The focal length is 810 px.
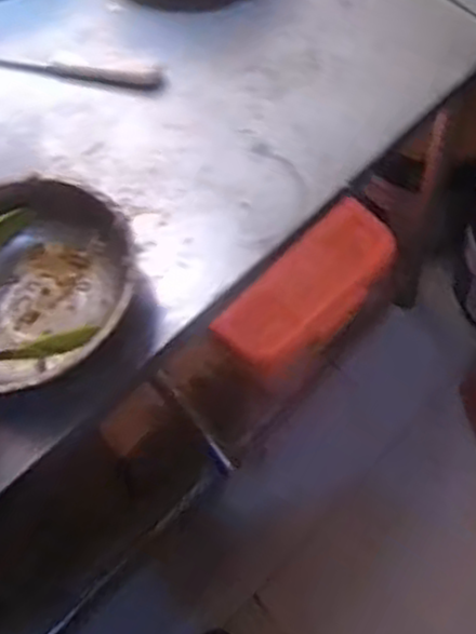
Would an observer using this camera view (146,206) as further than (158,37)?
No

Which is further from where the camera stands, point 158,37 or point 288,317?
point 288,317

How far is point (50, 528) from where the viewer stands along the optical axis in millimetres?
1492

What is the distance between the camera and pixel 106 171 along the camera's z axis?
92.5 cm

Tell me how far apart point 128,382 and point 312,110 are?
15.48 inches

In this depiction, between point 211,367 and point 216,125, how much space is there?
596 mm

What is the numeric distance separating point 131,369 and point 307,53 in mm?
478

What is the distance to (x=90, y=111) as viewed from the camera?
96.2 cm

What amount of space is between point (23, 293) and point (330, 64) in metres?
0.47

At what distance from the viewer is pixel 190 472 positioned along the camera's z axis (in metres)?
1.50

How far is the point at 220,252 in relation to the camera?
2.883ft

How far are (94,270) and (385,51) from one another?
48.4cm

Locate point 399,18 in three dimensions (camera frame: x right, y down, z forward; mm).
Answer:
(221, -411, 1055)

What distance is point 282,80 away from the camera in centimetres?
100.2

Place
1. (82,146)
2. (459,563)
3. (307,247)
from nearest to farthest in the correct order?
1. (82,146)
2. (307,247)
3. (459,563)

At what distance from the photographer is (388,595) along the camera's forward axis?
1.61m

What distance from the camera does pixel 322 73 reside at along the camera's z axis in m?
1.01

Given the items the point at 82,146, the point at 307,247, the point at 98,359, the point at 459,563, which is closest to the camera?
the point at 98,359

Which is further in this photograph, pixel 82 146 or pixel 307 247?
pixel 307 247

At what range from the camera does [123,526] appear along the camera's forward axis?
1.49 metres

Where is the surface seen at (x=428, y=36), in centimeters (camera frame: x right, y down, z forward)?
(25.7, -38.1, 103.7)

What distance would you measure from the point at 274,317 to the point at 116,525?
0.44 meters

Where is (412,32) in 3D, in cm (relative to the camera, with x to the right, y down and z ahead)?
(23.6, -38.7, 104.2)
